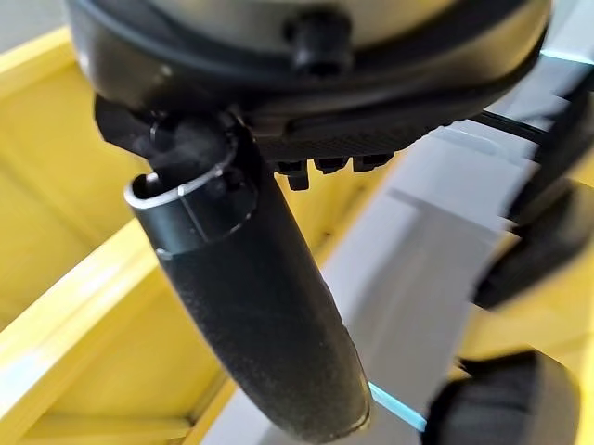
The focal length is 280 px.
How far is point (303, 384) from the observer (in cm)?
6.5

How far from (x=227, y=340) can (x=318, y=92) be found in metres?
0.052

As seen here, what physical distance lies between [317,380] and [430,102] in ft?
0.210

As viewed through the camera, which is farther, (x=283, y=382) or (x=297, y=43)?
(x=283, y=382)

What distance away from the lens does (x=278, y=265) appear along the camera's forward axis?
2.23 inches

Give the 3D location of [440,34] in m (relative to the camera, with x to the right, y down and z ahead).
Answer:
(0.022, -0.030, 0.042)

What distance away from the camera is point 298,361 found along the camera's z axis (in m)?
0.063

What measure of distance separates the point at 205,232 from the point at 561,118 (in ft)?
2.555

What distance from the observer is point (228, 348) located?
6.1 cm

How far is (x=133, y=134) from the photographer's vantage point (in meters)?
0.055

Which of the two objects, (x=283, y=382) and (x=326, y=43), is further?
(x=283, y=382)

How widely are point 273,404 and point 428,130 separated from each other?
0.073m

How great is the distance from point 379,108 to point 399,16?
0.014 m

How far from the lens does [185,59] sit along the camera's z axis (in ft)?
0.137

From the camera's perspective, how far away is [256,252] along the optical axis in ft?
0.178

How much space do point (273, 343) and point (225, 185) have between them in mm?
35

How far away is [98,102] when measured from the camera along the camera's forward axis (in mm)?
52

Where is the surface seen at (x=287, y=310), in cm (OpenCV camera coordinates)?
(-0.2, 1.6, 5.8)

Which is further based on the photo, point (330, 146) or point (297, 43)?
point (330, 146)

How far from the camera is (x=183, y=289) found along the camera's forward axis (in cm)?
5.8

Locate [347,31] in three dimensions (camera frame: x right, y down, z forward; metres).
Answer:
(0.007, -0.029, 0.041)
